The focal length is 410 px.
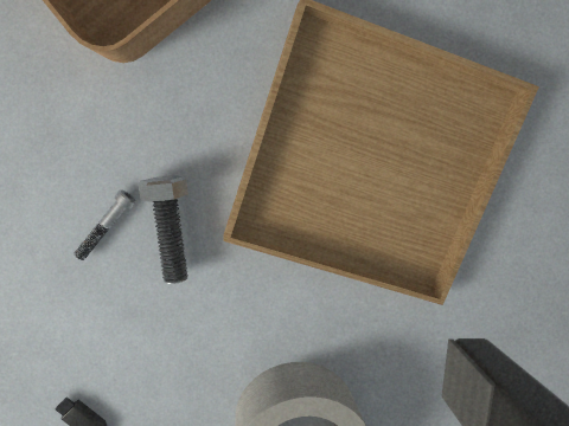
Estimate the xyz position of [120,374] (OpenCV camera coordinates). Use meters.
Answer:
(-0.142, 0.139, 0.345)

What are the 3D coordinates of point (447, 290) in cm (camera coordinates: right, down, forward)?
(13.2, 6.3, 34.8)

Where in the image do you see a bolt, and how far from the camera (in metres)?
(167,223), 0.300 metres

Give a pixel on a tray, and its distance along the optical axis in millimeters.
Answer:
(375,154), 332 millimeters

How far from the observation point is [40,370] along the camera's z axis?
0.335 meters

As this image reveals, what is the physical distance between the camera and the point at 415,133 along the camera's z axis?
33.3cm

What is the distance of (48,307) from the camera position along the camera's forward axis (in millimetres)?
324

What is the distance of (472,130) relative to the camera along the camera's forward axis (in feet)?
1.112

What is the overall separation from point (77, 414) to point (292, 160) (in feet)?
0.917

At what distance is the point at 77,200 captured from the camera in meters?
0.310

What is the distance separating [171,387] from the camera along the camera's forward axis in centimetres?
35.5

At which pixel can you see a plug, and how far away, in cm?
(78, 414), 33.7 cm

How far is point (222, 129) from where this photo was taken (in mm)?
314

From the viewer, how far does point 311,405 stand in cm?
32.1

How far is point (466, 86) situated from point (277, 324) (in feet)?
0.801

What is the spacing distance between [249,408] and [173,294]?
112 millimetres

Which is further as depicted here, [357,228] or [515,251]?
[515,251]

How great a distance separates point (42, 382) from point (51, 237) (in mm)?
130

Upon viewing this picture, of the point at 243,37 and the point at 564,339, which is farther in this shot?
the point at 564,339

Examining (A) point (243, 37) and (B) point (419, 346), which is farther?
(B) point (419, 346)
